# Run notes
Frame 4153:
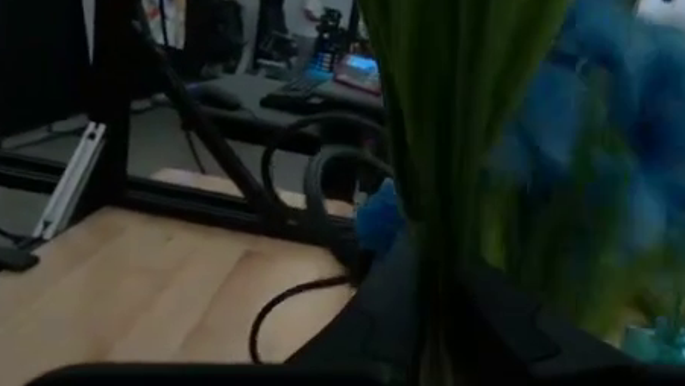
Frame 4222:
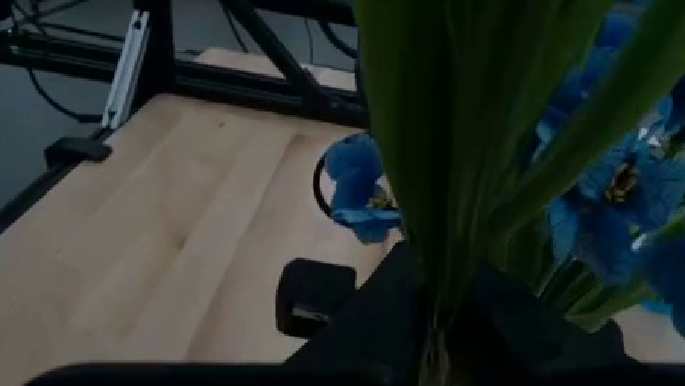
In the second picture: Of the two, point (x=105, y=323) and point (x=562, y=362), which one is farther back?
point (x=105, y=323)
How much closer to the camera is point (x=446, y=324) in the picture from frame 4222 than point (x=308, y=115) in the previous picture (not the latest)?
0.933 metres
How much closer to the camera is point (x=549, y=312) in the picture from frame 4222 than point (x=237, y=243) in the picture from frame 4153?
0.547 metres
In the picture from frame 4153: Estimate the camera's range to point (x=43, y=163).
0.712 metres
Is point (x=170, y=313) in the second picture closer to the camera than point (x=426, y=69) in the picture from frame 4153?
no
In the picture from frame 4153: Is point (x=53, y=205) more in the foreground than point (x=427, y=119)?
no
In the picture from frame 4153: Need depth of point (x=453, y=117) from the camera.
0.082 metres
